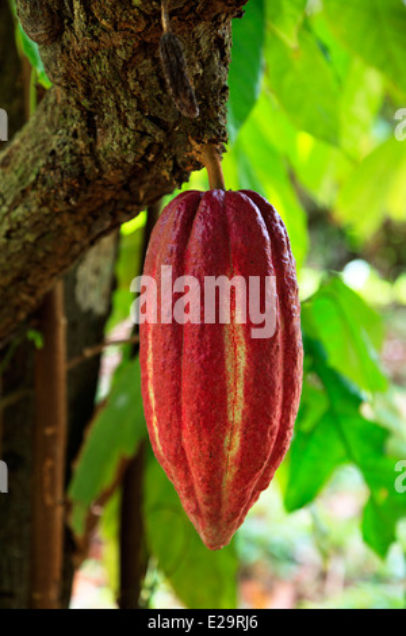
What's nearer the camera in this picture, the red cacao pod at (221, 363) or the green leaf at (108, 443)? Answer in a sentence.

That would be the red cacao pod.

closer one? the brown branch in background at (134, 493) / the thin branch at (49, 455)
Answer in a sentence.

That would be the thin branch.

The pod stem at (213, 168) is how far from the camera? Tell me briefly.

About 53.7 centimetres from the camera.

